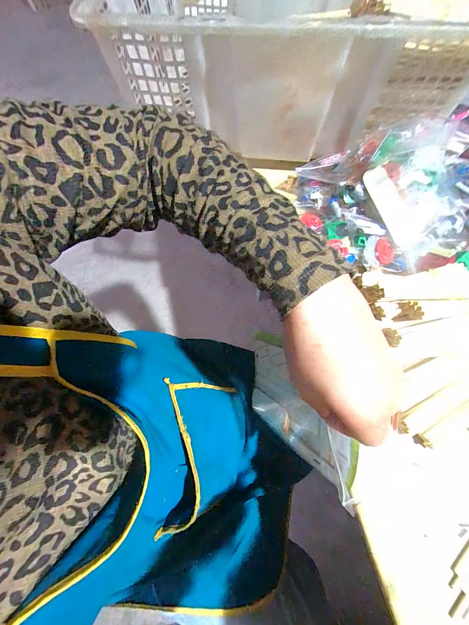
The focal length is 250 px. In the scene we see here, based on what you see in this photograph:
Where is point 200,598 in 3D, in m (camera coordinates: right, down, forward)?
(-0.049, 0.415, 0.363)

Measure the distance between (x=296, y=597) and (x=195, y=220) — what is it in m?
0.586

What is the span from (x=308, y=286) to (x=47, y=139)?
19.5 centimetres

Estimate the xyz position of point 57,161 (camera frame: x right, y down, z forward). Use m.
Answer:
(-0.119, -0.101, 0.169)

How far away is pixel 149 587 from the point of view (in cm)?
34.4

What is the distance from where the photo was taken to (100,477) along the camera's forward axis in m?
0.219

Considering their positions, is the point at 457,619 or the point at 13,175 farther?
the point at 457,619

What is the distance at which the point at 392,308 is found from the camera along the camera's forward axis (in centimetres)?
27.9

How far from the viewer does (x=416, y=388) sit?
27.2cm

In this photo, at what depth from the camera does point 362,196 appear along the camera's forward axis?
1.072ft

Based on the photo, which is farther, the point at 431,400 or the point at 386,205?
the point at 386,205

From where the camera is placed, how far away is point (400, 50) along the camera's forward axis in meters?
0.271

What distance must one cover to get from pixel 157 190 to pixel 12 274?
4.85 inches

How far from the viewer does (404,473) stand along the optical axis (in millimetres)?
262

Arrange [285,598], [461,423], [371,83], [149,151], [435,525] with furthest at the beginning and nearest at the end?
[285,598]
[371,83]
[461,423]
[435,525]
[149,151]

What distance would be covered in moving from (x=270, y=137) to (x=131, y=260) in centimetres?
107.1

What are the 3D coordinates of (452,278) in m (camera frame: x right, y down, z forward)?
(0.236, -0.037, 0.273)

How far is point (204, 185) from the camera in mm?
190

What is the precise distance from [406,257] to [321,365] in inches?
9.85

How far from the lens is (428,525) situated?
245 mm

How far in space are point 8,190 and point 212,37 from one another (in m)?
0.272

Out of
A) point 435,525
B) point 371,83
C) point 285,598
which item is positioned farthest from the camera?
point 285,598

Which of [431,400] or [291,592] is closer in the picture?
[431,400]
